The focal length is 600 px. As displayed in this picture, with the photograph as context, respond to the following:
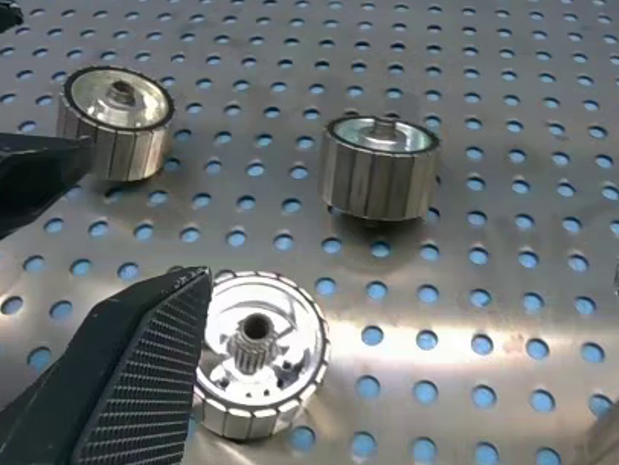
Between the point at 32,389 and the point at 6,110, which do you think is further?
the point at 6,110

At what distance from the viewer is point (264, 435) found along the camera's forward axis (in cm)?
15.8

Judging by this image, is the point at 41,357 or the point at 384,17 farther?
the point at 384,17

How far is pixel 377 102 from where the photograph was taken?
0.246 metres

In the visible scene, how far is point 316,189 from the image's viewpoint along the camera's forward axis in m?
0.218

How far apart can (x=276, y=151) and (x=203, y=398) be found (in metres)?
0.112

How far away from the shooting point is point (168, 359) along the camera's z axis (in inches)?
3.33

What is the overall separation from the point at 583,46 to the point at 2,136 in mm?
243

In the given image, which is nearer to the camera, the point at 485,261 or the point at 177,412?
the point at 177,412

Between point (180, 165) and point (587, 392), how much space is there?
0.158 meters

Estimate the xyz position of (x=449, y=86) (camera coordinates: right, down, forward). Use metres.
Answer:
(0.059, -0.062, 0.252)

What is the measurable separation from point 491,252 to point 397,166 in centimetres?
4.6

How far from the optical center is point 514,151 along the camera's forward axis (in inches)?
8.98

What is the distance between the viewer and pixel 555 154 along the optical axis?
0.226 metres

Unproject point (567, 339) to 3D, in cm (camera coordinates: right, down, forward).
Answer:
(7.8, 3.2, 17.8)

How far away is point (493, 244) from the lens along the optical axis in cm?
20.0

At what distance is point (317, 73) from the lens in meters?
0.260

